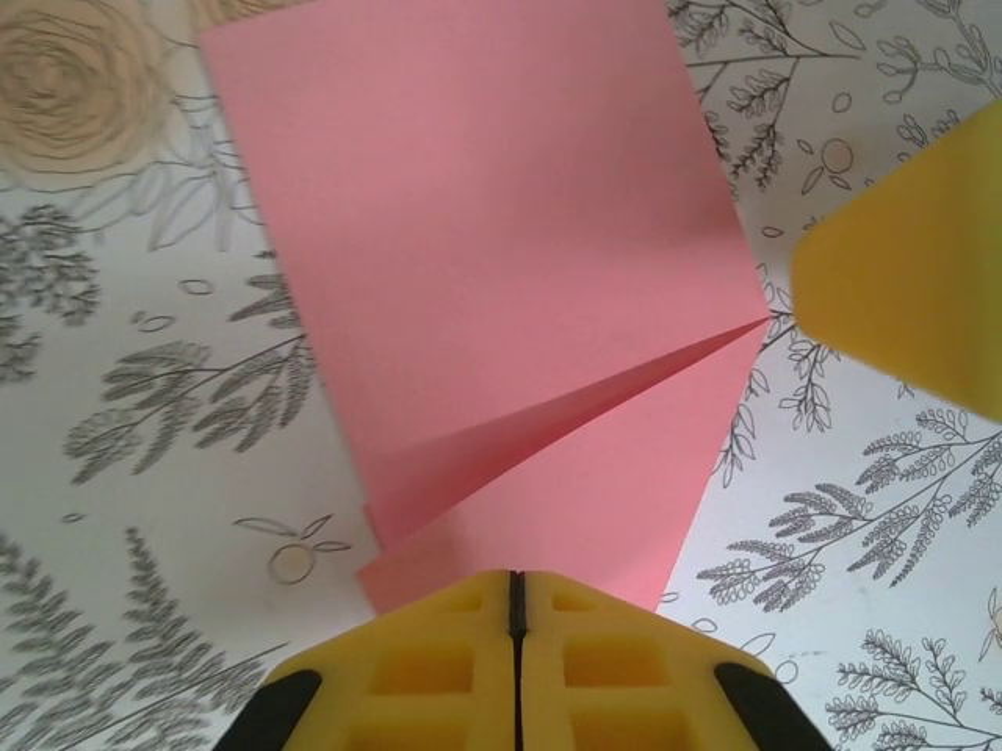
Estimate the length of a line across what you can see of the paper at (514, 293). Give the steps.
Real span ≈ 10.2 cm
Edge pixels: (316, 353), (739, 226)
Span in pixels = √((739 - 316)² + (353 - 226)²) = 442 px
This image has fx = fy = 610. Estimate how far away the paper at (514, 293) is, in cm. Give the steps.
Depth = focal length × real span / span in pixels = 610 × 10.2 / 442 = 14.1 cm
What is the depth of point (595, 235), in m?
0.14
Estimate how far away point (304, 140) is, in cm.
12.4
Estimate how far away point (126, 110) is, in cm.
11.7
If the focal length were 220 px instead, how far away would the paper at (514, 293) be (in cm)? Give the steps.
Depth = focal length × real span / span in pixels = 220 × 10.2 / 442 = 5.1 cm
